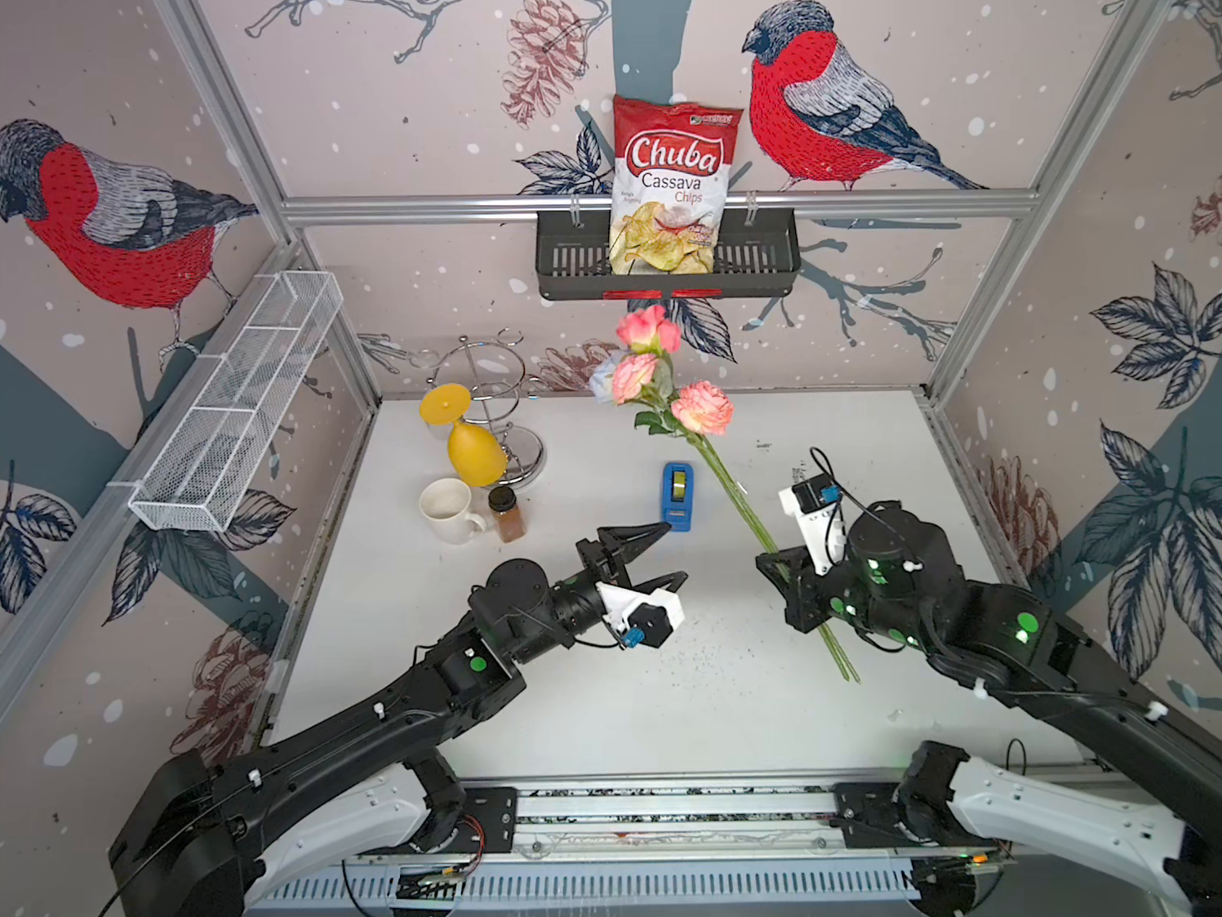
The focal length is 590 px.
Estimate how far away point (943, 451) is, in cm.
115.8
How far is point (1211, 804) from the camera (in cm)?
40.5
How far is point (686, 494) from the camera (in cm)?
102.0
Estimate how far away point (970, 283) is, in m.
1.083
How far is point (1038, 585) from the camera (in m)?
0.983
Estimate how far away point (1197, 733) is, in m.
0.425
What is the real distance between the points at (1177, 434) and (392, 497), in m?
1.152
